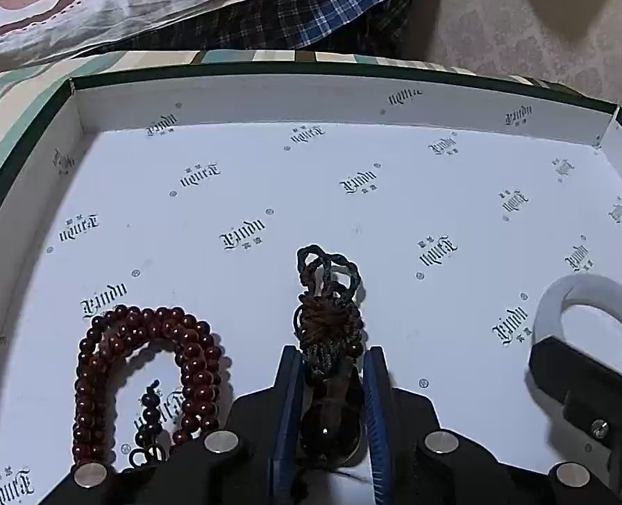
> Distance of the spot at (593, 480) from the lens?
around 58 mm
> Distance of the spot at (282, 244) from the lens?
around 166 mm
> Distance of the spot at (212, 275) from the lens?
around 154 mm
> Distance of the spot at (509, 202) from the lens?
around 192 mm
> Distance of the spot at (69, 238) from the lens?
around 161 mm
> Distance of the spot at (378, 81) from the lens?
around 206 mm
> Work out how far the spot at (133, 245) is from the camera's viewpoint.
around 160 mm
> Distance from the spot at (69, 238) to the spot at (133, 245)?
around 32 mm
